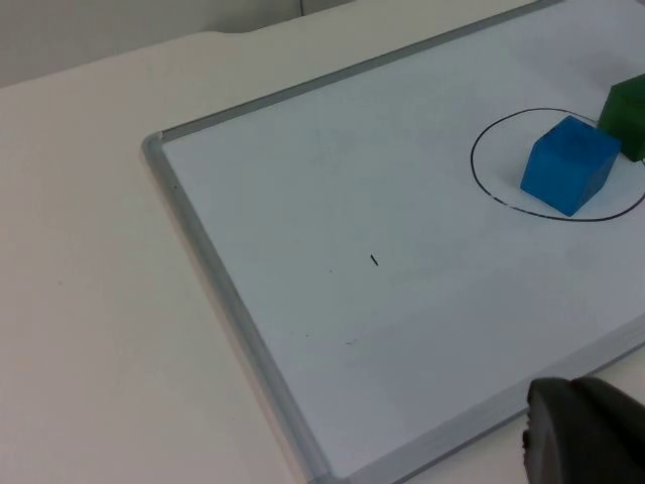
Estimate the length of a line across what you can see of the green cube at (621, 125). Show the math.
Actual size ≈ 5.9 cm
Endpoints: (621, 83), (621, 152)
Apparent size = 152 - 83 = 69 px
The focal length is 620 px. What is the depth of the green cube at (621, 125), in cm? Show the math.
Distance from the camera = focal length × actual size / apparent size = 620 × 5.9 / 69 = 53.0 cm
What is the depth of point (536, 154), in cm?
49.1
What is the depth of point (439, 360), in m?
0.429
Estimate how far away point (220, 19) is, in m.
0.727
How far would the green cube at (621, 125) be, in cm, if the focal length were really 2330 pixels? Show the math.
Distance from the camera = focal length × actual size / apparent size = 2330 × 5.9 / 69 = 199.2 cm
